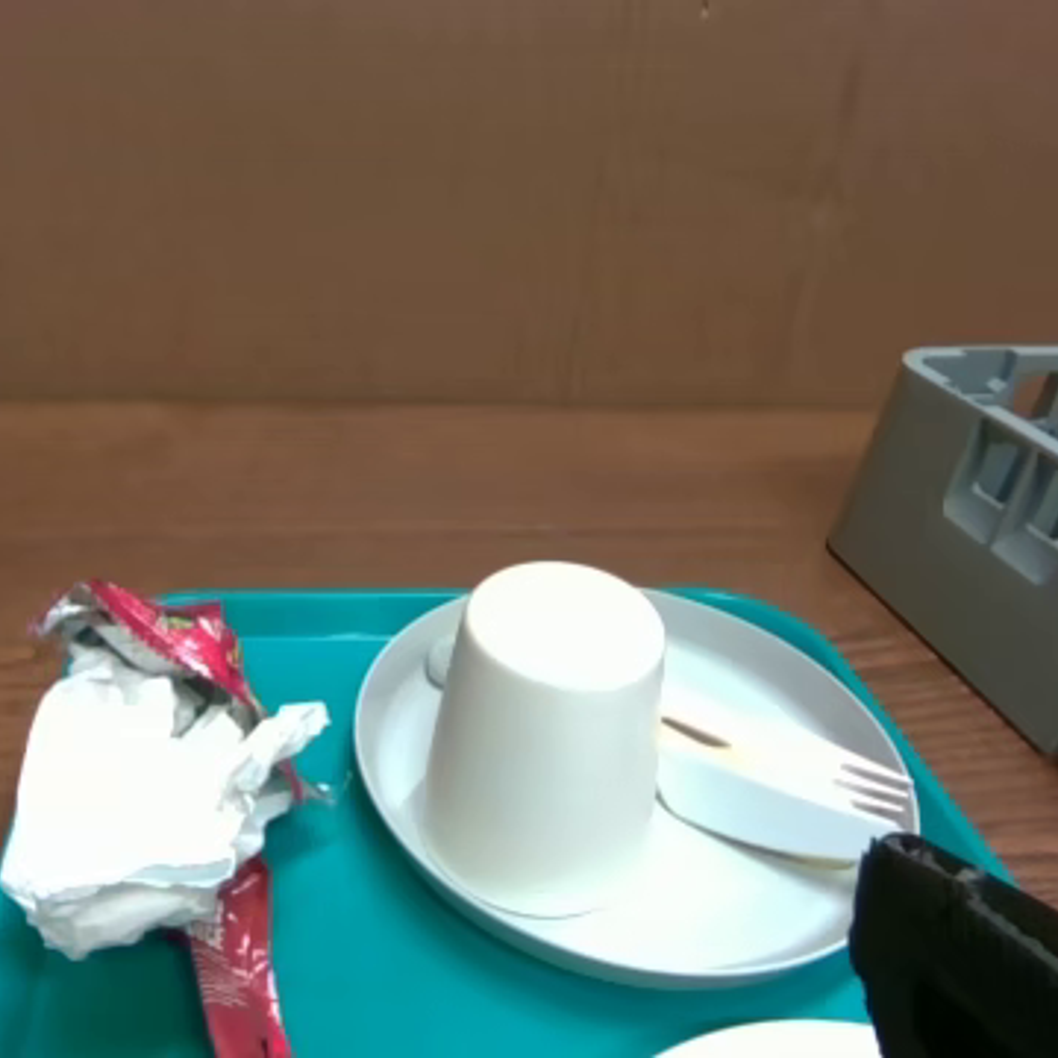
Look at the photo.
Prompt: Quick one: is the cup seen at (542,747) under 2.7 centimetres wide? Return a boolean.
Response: False

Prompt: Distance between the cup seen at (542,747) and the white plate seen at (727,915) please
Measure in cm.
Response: Straight line: 8.6 centimetres.

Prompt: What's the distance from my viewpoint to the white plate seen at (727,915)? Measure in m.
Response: Depth: 0.282 metres.

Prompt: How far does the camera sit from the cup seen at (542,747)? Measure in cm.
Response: Around 25.5 centimetres.

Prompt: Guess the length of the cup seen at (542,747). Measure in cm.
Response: It's about 10.2 centimetres long.

